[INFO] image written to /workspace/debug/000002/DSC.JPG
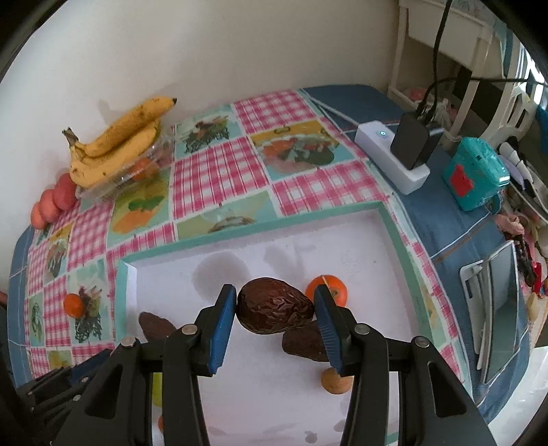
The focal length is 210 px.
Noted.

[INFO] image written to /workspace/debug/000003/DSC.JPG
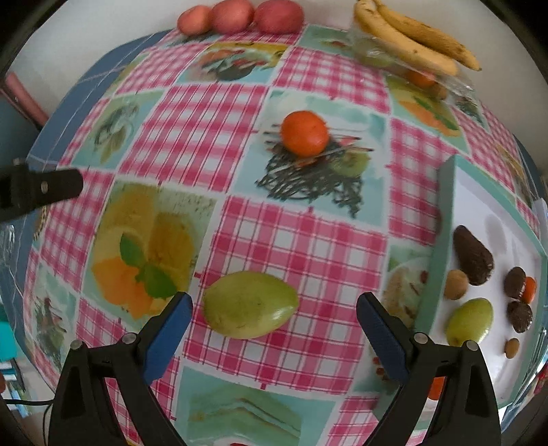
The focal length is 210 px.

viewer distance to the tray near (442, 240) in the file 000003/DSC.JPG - 119 mm
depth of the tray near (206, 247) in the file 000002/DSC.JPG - 203 mm
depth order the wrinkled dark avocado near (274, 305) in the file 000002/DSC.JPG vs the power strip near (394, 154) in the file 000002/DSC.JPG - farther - the power strip
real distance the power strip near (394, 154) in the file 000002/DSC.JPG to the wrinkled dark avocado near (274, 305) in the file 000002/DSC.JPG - 230 mm
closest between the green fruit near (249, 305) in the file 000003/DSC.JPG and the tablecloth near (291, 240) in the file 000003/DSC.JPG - the green fruit
